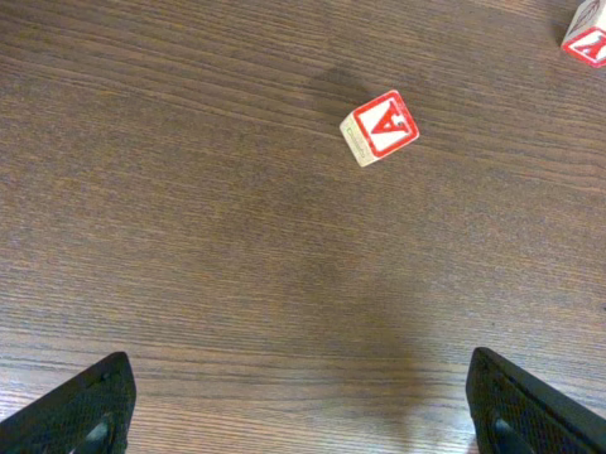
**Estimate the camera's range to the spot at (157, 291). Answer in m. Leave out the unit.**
0.239

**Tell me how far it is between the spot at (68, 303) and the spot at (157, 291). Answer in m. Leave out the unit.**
0.049

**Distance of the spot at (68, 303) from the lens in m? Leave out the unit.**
0.233

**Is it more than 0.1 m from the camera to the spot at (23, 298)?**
Yes

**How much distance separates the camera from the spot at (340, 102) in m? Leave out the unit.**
0.253

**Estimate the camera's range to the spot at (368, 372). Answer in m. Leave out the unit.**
0.255

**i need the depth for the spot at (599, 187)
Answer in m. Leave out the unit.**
0.276

